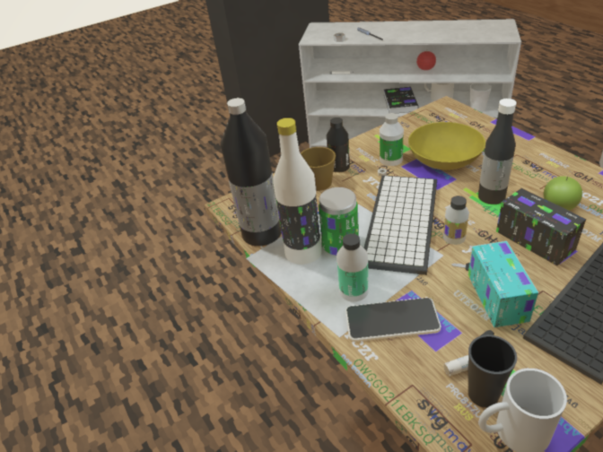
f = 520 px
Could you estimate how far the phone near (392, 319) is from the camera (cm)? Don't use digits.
ninety-one centimetres
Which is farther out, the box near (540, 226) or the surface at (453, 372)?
the box near (540, 226)
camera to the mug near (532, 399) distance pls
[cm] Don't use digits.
seventy-five centimetres
